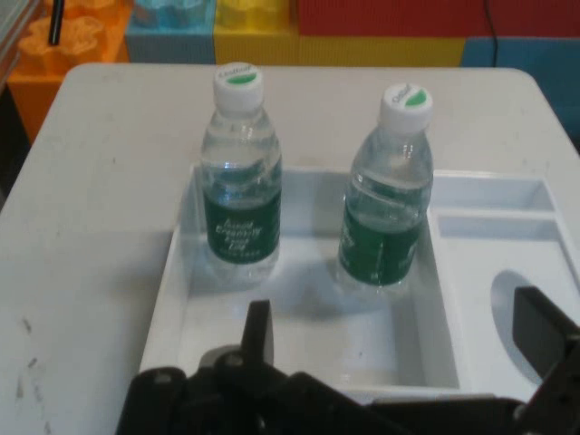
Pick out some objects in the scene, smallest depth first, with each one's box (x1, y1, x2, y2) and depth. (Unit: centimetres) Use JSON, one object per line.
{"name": "clear plastic water bottle", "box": [338, 83, 433, 292], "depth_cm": 37.1}
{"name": "clear plastic water bottle", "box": [201, 63, 282, 284], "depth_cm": 37.7}
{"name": "white plastic tray", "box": [140, 169, 580, 400], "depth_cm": 42.3}
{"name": "orange toy block", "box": [7, 3, 131, 143], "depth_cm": 83.3}
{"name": "red toy block", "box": [298, 0, 580, 37], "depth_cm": 95.3}
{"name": "blue toy block", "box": [125, 0, 216, 64], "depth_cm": 95.5}
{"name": "yellow toy block", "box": [214, 24, 299, 65], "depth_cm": 97.9}
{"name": "yellow toy block", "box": [299, 36, 466, 67], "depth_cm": 99.4}
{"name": "blue toy block", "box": [461, 38, 580, 138], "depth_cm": 103.0}

